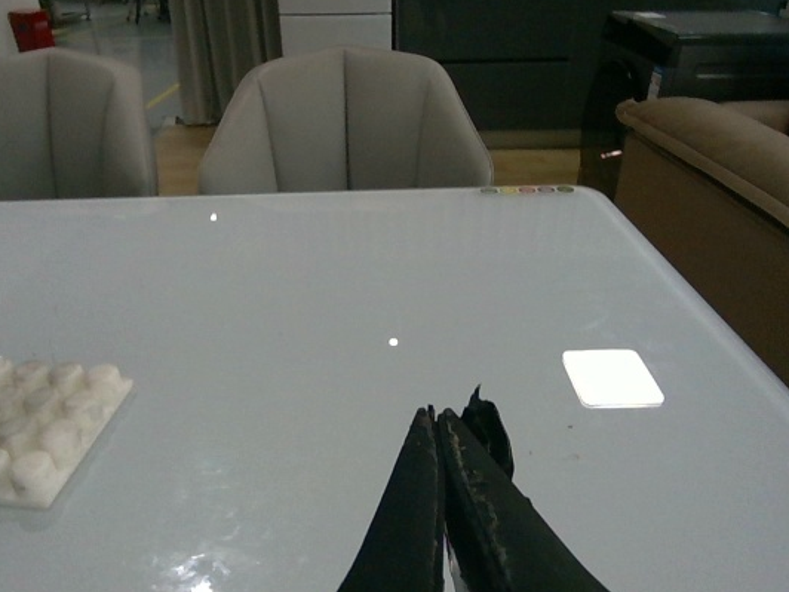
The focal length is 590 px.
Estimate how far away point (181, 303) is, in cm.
62.3
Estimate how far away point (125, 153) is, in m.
0.95
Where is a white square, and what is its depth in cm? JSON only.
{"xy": [608, 377], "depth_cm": 51.2}
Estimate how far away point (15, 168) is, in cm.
102.0
